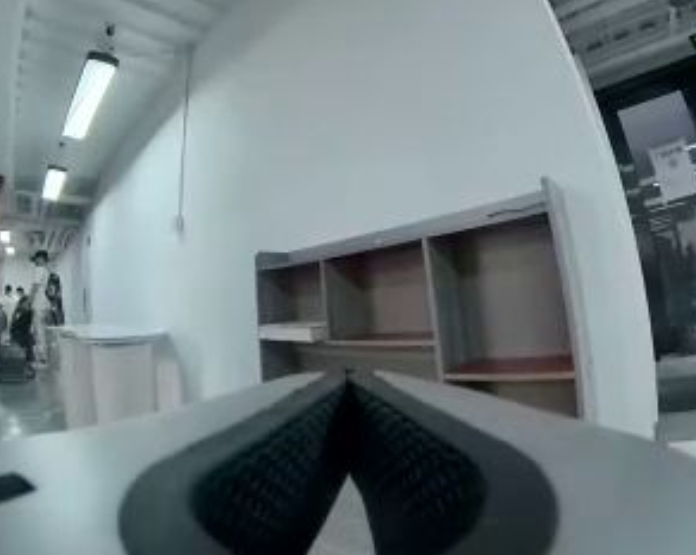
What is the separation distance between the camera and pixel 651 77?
2.31m

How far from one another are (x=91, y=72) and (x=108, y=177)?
2387 millimetres

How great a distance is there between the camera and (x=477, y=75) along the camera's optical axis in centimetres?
77.1

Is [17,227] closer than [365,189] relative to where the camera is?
No

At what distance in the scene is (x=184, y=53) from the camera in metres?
2.18

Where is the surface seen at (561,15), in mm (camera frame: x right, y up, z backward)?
(1459, 1680, -1769)

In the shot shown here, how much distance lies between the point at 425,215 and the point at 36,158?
16.175ft

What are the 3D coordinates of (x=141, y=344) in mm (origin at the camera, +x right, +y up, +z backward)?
(-1017, -365, -1694)

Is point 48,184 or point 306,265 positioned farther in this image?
point 48,184

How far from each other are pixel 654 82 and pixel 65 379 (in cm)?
511.1

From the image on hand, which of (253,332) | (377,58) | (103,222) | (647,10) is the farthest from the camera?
(103,222)

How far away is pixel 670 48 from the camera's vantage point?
1904 millimetres

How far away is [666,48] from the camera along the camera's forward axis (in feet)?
6.27

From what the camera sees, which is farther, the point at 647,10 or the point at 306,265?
the point at 647,10

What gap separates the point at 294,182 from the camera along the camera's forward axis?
1269mm

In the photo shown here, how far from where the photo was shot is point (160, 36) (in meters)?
1.97

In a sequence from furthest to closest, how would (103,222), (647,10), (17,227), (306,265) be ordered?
(17,227)
(103,222)
(647,10)
(306,265)

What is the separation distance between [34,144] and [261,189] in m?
3.75

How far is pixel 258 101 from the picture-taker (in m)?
1.45

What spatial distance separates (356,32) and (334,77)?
178mm

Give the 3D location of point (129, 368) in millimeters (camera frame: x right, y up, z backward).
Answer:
(-1054, -480, -1645)

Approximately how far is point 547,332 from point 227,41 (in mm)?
2106

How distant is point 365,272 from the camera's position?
103.2 centimetres
